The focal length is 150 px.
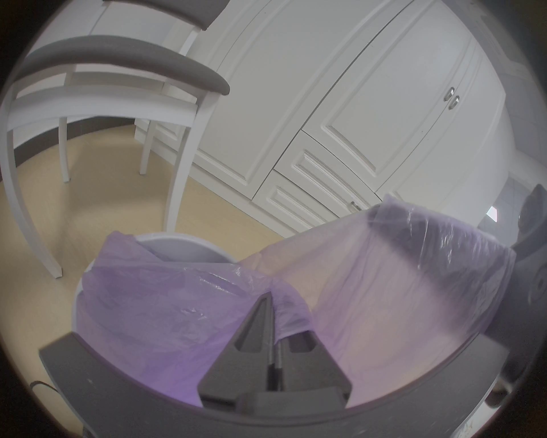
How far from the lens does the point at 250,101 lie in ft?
1.462

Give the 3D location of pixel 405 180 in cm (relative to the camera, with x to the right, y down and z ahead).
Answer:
(56.8, -16.7, 48.5)

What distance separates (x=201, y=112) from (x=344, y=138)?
1.577 ft

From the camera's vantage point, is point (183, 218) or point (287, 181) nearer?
point (183, 218)

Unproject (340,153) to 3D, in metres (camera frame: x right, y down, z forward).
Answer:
(0.252, -0.248, 0.494)

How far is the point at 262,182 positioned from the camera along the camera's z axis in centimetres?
61.2

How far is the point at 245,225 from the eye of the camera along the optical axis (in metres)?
0.656

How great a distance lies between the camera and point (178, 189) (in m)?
0.282

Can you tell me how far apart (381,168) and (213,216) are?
70.8 cm

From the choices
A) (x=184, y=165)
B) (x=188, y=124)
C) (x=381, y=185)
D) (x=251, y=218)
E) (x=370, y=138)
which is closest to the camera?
(x=188, y=124)

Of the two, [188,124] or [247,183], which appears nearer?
[188,124]

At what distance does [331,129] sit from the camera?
0.458 meters

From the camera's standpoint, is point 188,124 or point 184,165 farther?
point 184,165

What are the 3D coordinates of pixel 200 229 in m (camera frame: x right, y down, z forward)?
(-0.261, 0.036, 0.499)

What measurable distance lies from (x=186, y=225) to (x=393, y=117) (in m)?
0.854

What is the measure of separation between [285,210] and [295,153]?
25.0 centimetres

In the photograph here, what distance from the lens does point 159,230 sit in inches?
15.50

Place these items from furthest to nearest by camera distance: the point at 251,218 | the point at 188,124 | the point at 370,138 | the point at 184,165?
the point at 251,218, the point at 370,138, the point at 184,165, the point at 188,124

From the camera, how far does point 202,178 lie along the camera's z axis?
653mm

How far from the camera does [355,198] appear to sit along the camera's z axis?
569 mm

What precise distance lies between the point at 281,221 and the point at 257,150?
336 mm

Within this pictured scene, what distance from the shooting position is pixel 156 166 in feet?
1.853

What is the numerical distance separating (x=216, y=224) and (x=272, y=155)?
1.144 ft
